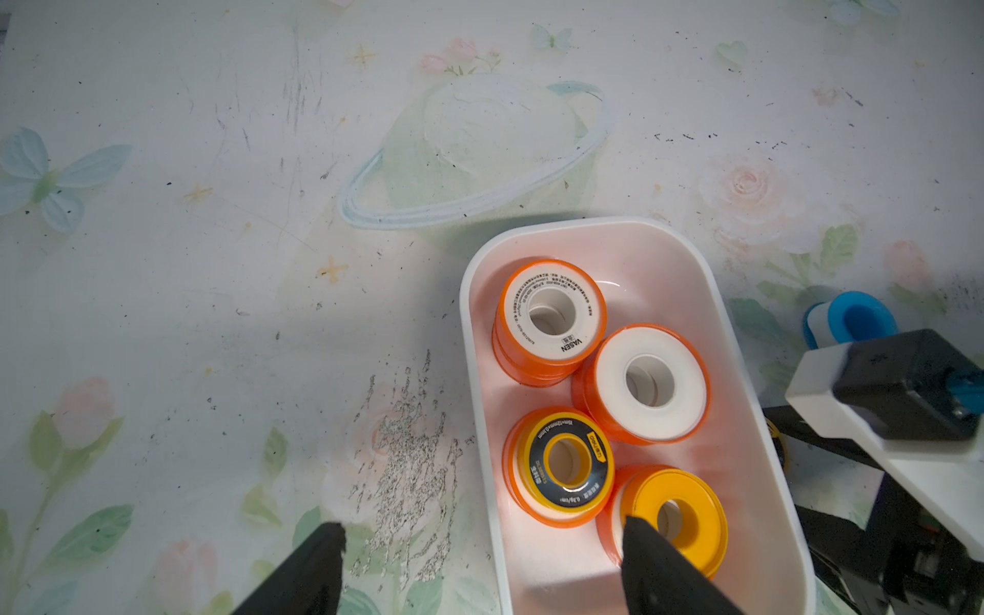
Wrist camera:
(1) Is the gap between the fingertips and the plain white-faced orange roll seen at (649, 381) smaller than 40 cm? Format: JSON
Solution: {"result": true}
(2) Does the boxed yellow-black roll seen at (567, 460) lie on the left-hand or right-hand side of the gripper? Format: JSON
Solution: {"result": "right"}
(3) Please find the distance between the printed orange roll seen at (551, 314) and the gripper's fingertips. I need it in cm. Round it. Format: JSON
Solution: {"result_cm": 17}
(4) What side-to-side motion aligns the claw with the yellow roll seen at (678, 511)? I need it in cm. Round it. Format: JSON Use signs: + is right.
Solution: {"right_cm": 13}
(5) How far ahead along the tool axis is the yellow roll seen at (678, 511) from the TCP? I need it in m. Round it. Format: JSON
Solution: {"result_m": 0.08}
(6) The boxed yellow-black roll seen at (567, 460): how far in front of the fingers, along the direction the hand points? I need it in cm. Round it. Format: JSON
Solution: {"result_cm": 10}
